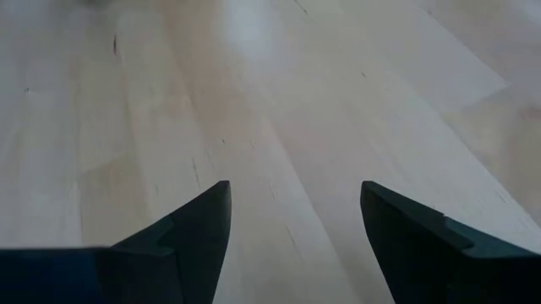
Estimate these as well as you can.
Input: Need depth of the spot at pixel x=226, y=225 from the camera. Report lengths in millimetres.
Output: Roughly 96 mm.
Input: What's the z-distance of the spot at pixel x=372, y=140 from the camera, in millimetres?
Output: About 165 mm from the camera.
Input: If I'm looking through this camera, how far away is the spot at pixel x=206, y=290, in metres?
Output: Approximately 0.078 m.
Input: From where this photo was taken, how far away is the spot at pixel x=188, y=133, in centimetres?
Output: 19.2 cm.
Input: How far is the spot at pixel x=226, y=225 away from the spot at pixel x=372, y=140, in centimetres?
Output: approx 10.8 cm
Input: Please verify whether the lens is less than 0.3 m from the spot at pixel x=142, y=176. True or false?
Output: True.
